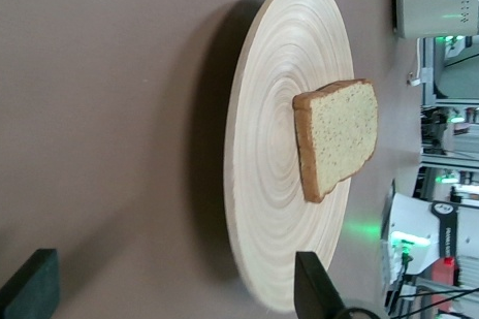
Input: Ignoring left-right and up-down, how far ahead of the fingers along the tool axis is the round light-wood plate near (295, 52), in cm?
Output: ~21.6 centimetres.
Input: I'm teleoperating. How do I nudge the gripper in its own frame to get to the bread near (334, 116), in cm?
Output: 14.6 centimetres to the right, then 3.1 centimetres up, then 25.4 centimetres forward.
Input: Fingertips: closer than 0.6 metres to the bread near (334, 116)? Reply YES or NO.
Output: YES.
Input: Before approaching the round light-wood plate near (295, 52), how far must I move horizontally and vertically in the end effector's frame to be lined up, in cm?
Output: 9.5 centimetres to the right, then 9.5 centimetres up.
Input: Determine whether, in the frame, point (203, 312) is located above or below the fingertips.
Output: Below.
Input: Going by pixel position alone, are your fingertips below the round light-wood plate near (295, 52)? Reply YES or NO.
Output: YES.
